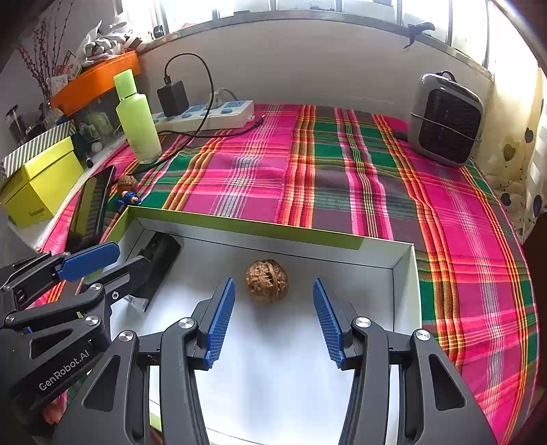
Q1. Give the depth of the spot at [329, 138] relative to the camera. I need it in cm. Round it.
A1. It's roughly 28 cm from the lens.

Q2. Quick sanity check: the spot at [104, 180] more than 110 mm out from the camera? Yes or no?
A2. Yes.

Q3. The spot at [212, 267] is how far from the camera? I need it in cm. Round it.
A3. 16 cm, roughly.

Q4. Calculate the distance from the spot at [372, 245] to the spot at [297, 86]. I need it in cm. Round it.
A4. 43 cm or so.

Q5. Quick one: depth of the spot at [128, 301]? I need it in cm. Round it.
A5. Depth: 13 cm.

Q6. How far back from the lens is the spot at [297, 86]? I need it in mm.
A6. Around 399 mm.

